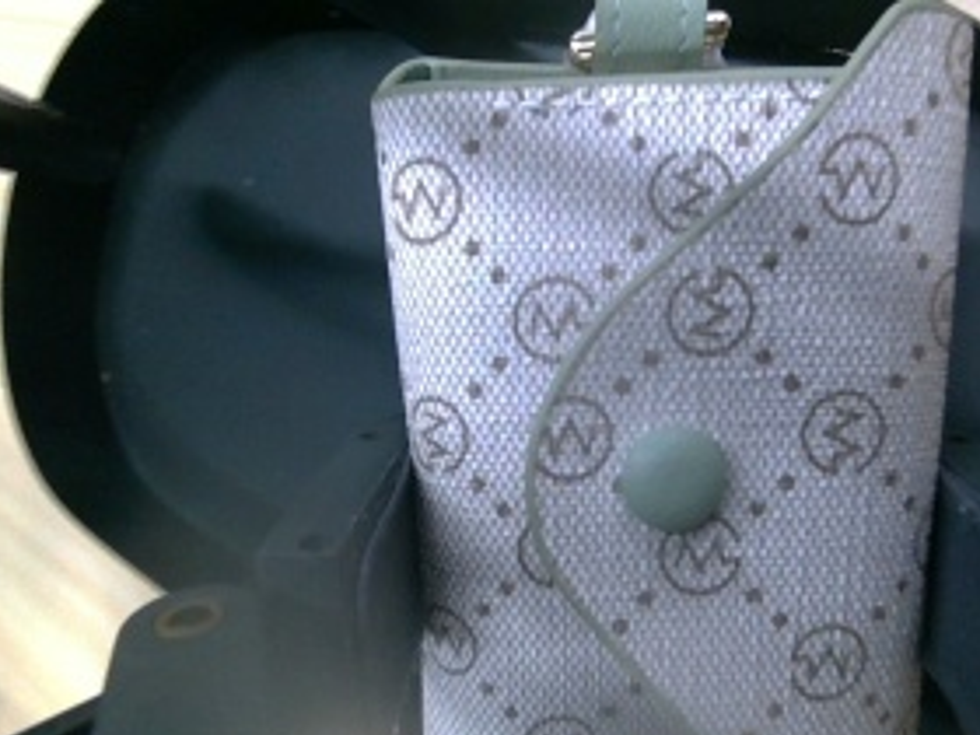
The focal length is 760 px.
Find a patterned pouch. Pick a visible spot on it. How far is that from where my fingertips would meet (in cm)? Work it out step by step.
Where the fingertips would meet: at (646, 478), depth: about 11.2 cm
Patterned pouch: at (687, 435), depth: about 7.4 cm
Ahead = object depth - fingertip depth = 7.4 - 11.2 = -3.8 cm
Right of the fingertips: about 0.1 cm
Down from the fingertips: about -0.7 cm
Total distance = sqrt(ahead^2 + right^2 + down^2) = sqrt((-3.8)^2 + 0.1^2 + (-0.7)^2) = 3.9 cm
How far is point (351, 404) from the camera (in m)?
0.19
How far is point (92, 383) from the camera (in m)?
0.24
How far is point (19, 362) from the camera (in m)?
0.23
